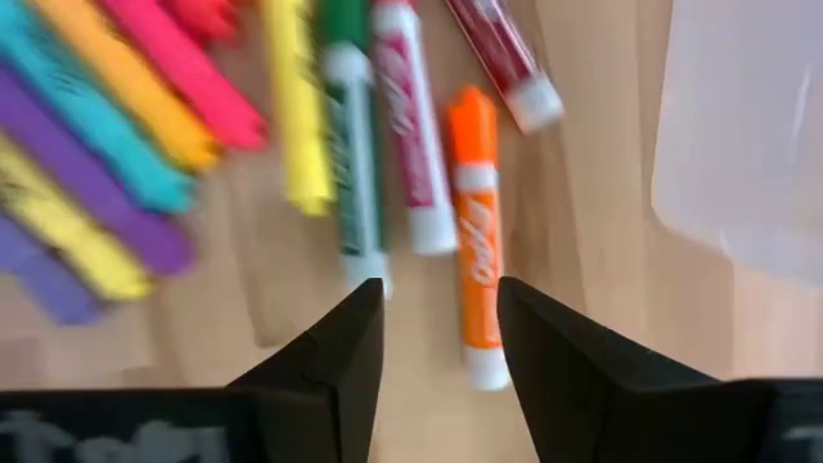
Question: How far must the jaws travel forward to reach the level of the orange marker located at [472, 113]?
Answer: Roughly 6.4 centimeters

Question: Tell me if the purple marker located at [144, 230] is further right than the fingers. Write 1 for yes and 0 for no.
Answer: 0

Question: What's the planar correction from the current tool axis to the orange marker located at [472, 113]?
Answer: Right by 1.3 centimeters and up by 4.1 centimeters

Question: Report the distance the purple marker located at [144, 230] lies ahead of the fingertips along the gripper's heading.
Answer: Roughly 4.4 centimeters

